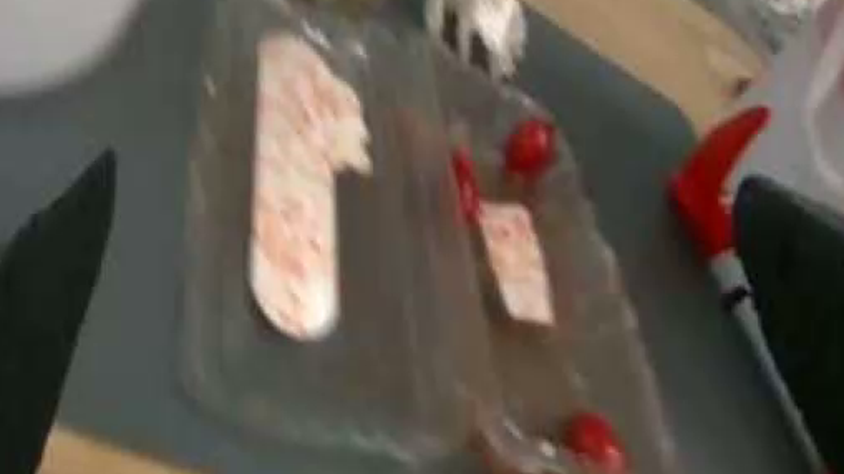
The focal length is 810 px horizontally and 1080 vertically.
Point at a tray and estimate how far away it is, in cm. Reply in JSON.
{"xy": [395, 380], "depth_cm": 31.5}
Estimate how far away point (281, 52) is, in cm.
36.5
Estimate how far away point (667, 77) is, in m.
0.727
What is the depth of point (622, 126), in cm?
59.7
